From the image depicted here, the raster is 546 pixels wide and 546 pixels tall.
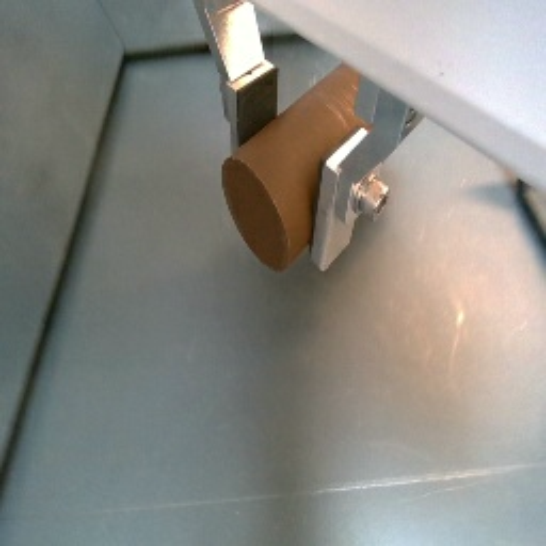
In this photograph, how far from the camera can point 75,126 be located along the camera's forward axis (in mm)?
209

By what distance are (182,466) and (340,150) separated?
0.357ft

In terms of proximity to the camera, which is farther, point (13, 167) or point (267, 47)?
point (267, 47)

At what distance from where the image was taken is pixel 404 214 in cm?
18.5

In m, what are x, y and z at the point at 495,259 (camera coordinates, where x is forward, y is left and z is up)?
(0.168, -0.117, 0.006)

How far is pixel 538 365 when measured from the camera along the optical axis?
14.2 cm

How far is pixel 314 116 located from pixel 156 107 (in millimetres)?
150

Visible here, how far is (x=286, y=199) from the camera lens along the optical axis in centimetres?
12.7

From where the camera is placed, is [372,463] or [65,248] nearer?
[372,463]

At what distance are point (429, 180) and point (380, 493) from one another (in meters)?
0.14

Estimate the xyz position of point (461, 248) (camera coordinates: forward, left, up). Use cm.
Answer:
(17.2, -10.1, 1.0)

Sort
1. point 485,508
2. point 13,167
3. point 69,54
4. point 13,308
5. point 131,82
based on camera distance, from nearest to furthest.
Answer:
point 485,508, point 13,308, point 13,167, point 69,54, point 131,82

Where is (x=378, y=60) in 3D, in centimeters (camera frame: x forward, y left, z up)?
(6.7, -2.3, 3.3)

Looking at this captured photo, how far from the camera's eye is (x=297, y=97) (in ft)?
0.79

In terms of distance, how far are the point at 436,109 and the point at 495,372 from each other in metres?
0.12

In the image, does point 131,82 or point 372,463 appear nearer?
point 372,463

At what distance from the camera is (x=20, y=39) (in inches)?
7.79

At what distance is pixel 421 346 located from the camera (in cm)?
14.9

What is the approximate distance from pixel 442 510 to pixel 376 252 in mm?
91

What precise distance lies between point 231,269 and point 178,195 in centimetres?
5.6

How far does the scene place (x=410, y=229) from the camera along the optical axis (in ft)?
0.59

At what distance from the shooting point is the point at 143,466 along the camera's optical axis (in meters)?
0.13

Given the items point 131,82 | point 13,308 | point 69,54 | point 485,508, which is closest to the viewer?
point 485,508
